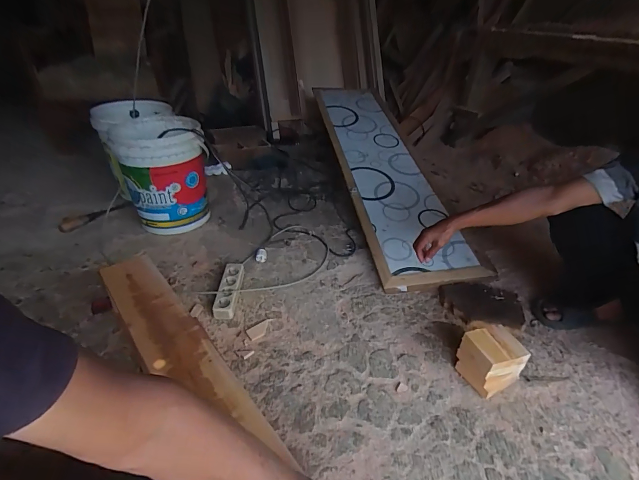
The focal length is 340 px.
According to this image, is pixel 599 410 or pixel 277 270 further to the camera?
pixel 277 270

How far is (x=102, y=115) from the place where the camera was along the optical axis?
4.209 ft

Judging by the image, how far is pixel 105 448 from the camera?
29.5 cm

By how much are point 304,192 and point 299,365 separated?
917mm

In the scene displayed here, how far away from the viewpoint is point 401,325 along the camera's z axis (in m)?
1.001

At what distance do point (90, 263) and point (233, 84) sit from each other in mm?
1457

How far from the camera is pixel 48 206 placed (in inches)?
56.23

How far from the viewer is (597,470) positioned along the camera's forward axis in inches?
27.48

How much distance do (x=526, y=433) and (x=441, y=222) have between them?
510 millimetres

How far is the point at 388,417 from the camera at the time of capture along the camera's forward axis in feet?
2.514

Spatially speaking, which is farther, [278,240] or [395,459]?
[278,240]

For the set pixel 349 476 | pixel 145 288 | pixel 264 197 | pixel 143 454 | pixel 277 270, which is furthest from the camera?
pixel 264 197

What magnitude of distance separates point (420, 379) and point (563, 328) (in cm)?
49.1

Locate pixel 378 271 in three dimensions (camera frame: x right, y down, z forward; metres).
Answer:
(0.199, 0.105, 1.160)

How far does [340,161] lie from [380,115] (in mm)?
491

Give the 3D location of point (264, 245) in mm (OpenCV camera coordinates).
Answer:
(-203, 19, 1267)

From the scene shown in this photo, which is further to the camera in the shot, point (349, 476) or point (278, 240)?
point (278, 240)

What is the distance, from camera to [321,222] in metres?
1.404

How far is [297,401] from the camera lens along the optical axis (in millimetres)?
794

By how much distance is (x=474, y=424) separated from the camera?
2.505 ft

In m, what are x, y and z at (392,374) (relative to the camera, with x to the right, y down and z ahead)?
(0.183, 0.338, 0.863)

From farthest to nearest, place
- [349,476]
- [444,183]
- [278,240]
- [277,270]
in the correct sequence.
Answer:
[444,183]
[278,240]
[277,270]
[349,476]

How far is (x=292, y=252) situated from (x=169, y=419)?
92.9 centimetres
